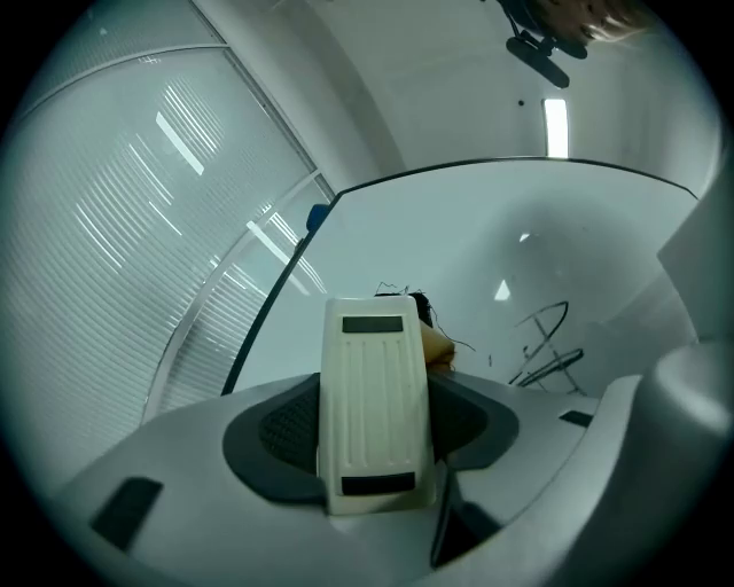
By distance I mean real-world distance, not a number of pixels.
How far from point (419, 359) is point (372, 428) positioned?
0.038m

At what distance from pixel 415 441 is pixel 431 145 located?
2.007 meters

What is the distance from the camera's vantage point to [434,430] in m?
0.065

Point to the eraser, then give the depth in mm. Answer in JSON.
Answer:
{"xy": [369, 367], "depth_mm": 75}

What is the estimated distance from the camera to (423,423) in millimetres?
65

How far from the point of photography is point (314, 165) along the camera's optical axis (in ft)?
3.090

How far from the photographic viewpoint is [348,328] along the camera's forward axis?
3.24 inches

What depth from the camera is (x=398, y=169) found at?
159.7 centimetres

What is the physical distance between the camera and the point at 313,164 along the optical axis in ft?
3.063

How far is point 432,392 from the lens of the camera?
0.069 meters

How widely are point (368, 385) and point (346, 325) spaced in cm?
3.0

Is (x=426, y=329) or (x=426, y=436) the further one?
(x=426, y=329)

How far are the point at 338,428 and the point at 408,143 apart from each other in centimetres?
202.4

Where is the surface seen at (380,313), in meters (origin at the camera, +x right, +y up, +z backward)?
(0.006, -0.011, -0.086)

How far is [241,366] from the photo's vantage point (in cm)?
17.3

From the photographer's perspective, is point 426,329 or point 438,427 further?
point 426,329

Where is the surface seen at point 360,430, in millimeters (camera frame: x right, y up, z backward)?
(-3, -62, -64)
